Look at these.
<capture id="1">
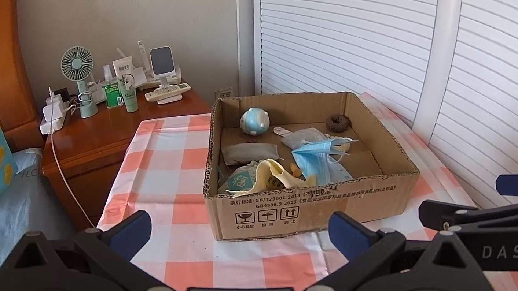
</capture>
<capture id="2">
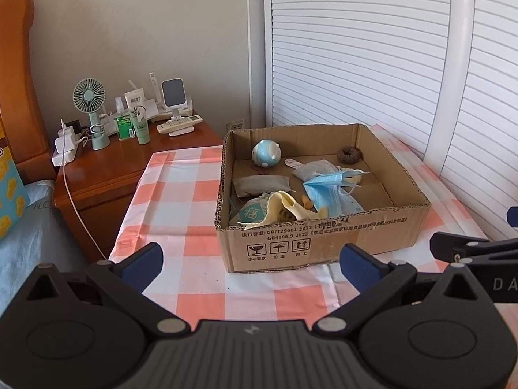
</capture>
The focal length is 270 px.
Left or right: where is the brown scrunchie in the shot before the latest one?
right

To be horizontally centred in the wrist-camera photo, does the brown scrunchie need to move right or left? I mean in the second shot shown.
left

